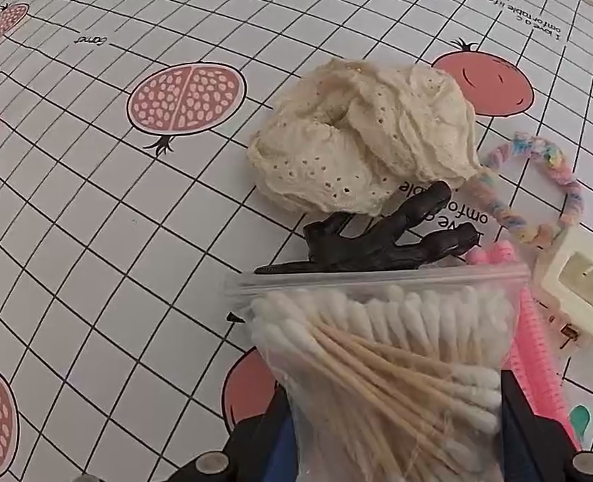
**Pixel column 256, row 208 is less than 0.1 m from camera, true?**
No

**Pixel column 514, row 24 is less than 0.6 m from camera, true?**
Yes

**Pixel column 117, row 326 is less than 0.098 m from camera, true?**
No

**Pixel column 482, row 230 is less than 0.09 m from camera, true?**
No

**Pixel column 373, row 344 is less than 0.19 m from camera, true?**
Yes

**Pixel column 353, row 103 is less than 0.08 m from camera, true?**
No

